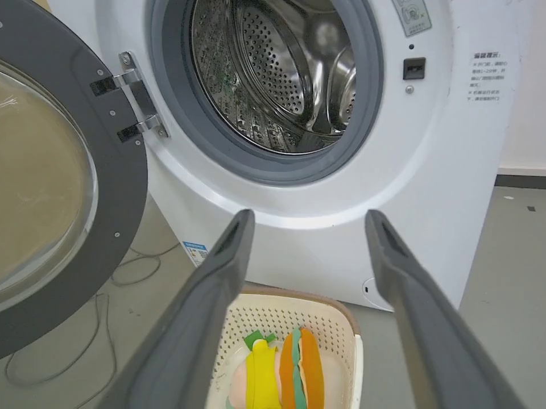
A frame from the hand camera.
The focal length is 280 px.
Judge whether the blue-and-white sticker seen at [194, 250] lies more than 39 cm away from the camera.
yes
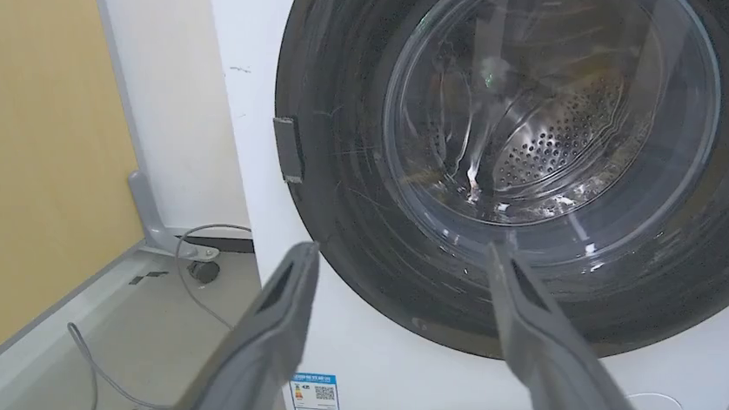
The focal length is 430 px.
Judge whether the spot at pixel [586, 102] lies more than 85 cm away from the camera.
no
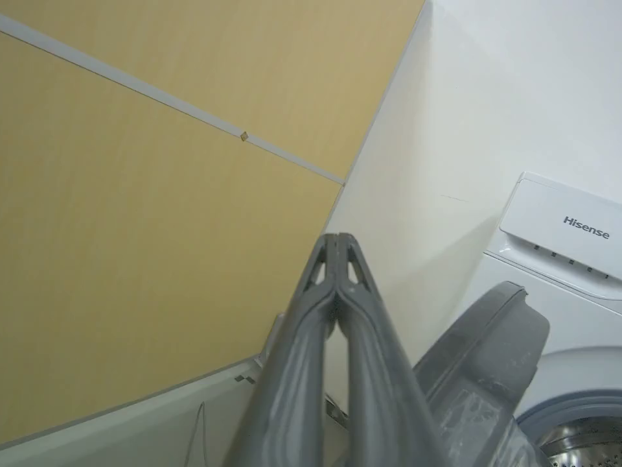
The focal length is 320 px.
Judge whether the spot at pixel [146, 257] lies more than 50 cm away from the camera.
yes
